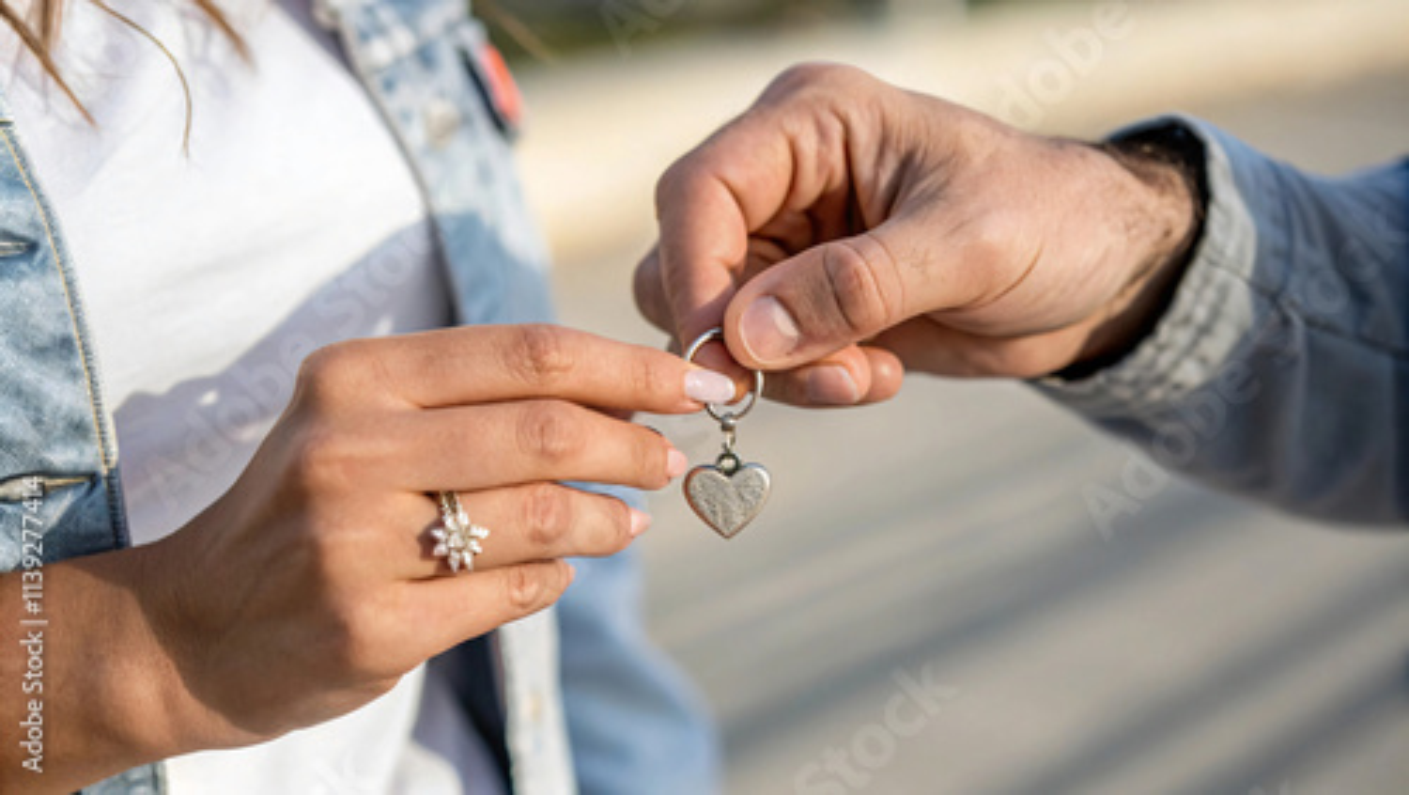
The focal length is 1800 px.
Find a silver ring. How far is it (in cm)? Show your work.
Position in the image: (748, 398)
Edges: (703, 334), (748, 413)
Span in pixels = sqrt((748 - 703)**2 + (413 - 334)**2) = 91 px
True span ~ 2.0 cm
Distance = focal length * true span / span in pixels = 1800 * 2.0 / 91 = 39.6 cm
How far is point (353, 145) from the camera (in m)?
0.39
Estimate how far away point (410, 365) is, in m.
0.32
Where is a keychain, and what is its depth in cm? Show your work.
Position in the image: (728, 472)
Edges: (722, 331), (731, 537)
Span in pixels = sqrt((731 - 722)**2 + (537 - 331)**2) = 206 px
True span ~ 4.5 cm
Distance = focal length * true span / span in pixels = 1800 * 4.5 / 206 = 39.3 cm
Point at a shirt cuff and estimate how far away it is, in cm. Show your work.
Position in the image: (1193, 303)
Edges: (1137, 413), (1249, 150)
Span in pixels = sqrt((1249 - 1137)**2 + (413 - 150)**2) = 286 px
True span ~ 7.0 cm
Distance = focal length * true span / span in pixels = 1800 * 7.0 / 286 = 44.1 cm
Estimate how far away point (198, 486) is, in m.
0.37
